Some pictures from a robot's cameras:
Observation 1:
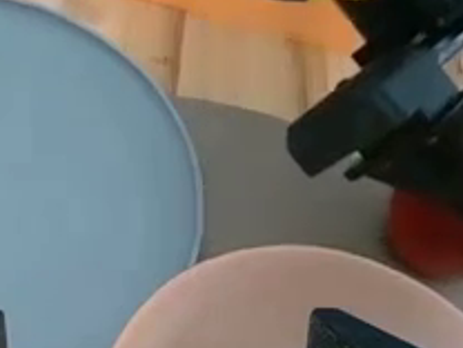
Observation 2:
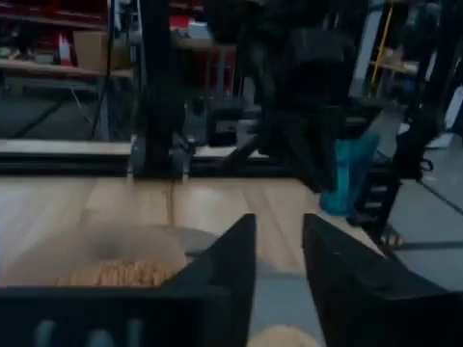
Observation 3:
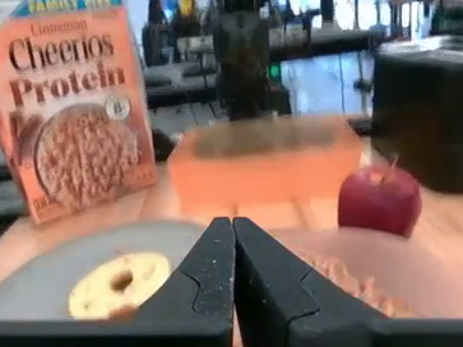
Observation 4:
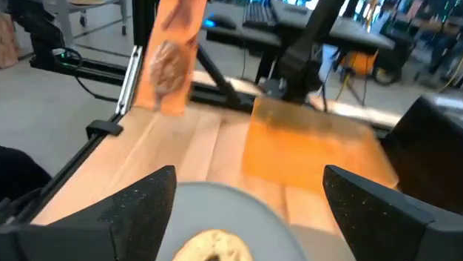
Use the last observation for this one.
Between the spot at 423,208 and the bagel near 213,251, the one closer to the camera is the spot at 423,208.
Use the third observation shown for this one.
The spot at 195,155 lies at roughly 69 centimeters from the camera.
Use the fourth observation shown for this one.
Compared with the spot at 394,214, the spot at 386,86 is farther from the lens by 336 centimeters.
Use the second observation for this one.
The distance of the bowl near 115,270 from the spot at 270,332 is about 18 centimeters.
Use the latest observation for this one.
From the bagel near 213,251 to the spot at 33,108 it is 200 centimeters.
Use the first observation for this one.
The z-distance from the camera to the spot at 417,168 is 30 centimeters.
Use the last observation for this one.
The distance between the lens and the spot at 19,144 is 140 centimeters.
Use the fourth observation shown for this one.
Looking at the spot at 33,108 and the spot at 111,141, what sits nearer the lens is the spot at 111,141.
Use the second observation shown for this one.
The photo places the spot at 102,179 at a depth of 64 centimeters.
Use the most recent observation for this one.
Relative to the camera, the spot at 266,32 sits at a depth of 99 centimeters.
